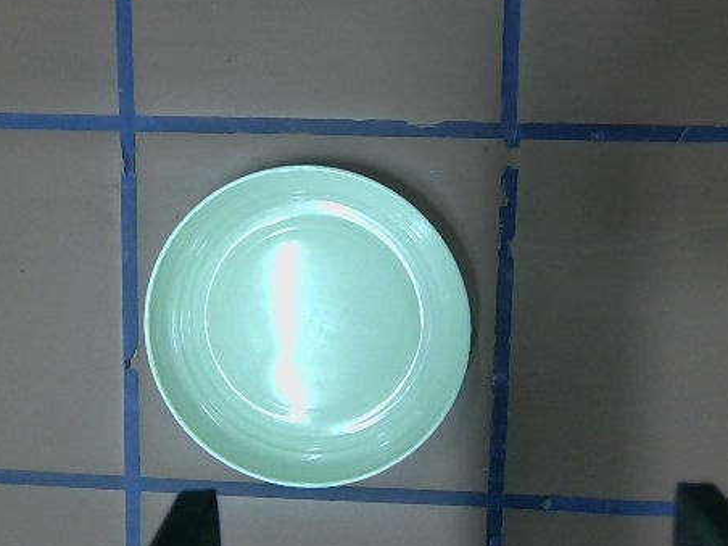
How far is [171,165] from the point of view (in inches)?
18.73

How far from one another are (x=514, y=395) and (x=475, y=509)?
82mm

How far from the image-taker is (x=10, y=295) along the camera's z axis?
0.500 m

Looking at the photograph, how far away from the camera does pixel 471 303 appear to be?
47.6 cm

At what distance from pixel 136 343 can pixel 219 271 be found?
7.7 cm

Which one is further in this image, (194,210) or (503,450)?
(503,450)

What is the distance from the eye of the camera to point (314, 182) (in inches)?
18.10

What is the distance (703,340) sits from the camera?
1.536 ft

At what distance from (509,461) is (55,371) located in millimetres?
307

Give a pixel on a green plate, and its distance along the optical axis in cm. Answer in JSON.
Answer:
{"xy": [310, 321], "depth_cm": 48.3}

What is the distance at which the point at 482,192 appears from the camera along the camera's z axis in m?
0.462

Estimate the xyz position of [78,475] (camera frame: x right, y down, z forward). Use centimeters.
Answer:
(-19.4, 13.7, 51.9)

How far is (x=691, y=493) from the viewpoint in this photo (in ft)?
0.464

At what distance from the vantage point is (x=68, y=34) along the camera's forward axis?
466mm

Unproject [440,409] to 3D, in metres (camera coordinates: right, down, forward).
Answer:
(0.048, 0.086, 0.471)

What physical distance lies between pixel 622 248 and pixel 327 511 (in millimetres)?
259

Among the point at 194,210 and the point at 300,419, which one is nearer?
the point at 194,210
